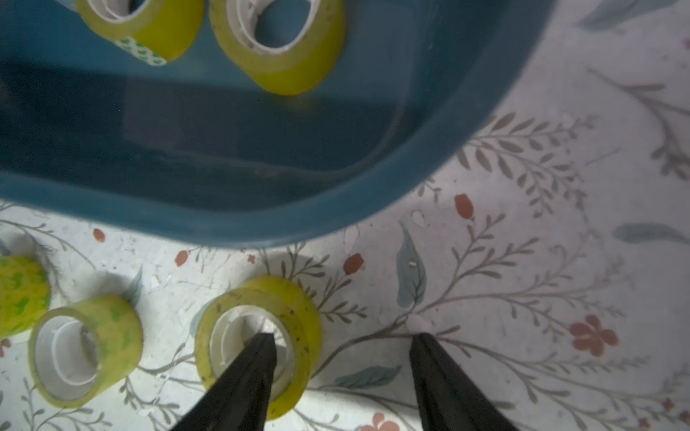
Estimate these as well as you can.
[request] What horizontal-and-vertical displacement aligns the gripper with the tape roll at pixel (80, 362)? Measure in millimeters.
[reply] 130 millimetres left, 28 millimetres down
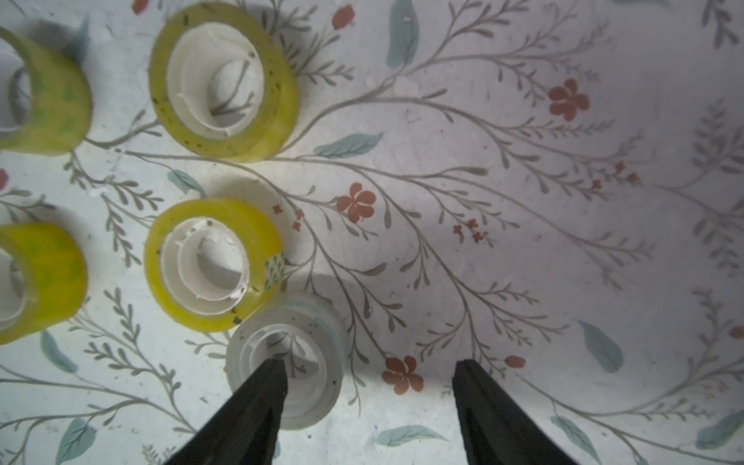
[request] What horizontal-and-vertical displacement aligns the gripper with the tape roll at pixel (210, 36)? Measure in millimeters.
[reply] 57 millimetres left, 103 millimetres up
